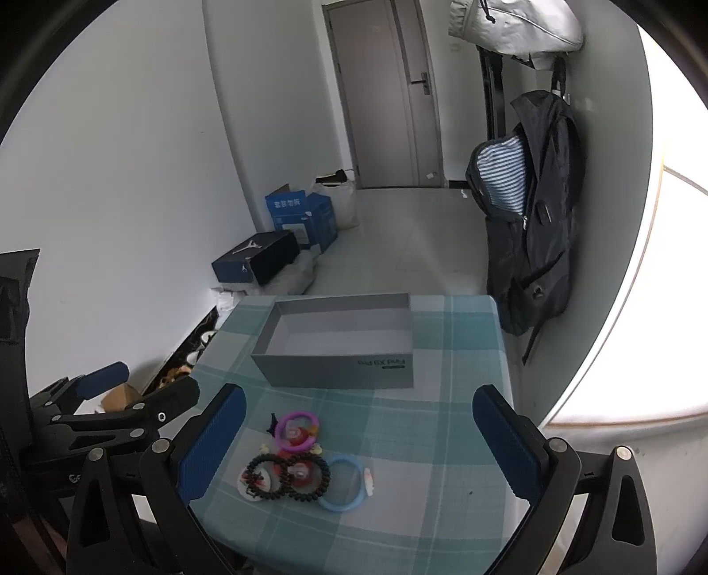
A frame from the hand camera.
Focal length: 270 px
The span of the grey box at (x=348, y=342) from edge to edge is 11.7 cm.
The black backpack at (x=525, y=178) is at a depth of 37.5 cm.
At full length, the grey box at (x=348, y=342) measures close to 19.7 cm.
